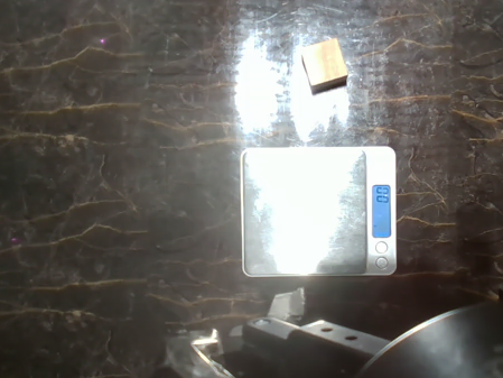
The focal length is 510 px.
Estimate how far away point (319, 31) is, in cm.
42.0
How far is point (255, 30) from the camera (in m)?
0.420
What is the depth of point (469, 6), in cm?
41.8
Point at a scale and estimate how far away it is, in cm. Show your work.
Position in the image: (317, 191)
Edge pixels: (242, 212), (394, 210)
Size in pixels = √((394 - 242)² + (212 - 210)²) = 152 px
Physical size ≈ 12.6 cm
Distance = focal length · physical size / size in pixels = 510 · 12.6 / 152 = 42.3 cm
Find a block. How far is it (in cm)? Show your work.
Position in the image: (322, 56)
Edge pixels: (306, 71), (343, 60)
Size in pixels = √((343 - 306)² + (71 - 60)²) = 39 px
Physical size ≈ 2.9 cm
Distance = focal length · physical size / size in pixels = 510 · 2.9 / 39 = 37.9 cm
